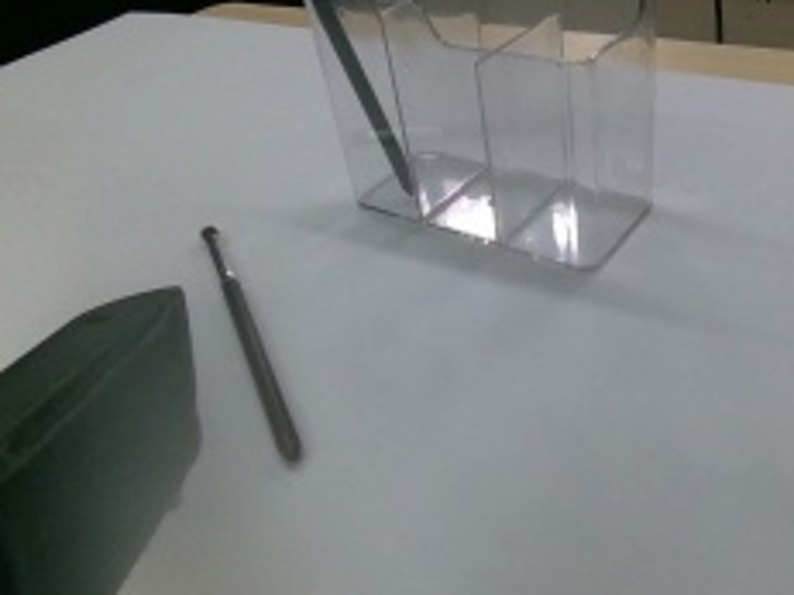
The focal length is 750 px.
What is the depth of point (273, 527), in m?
0.21
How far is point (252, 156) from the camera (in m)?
0.40
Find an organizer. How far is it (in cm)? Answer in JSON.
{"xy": [527, 135], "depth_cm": 26.6}
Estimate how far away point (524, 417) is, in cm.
23.2
